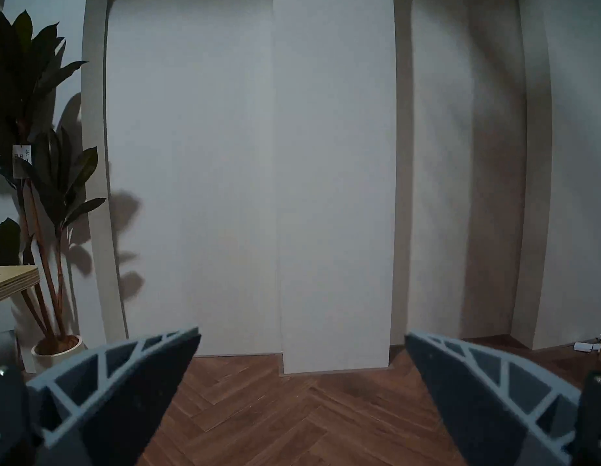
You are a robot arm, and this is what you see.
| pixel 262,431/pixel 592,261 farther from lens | pixel 592,261 |
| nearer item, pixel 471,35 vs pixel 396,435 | pixel 396,435 |
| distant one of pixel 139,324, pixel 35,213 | pixel 139,324 |
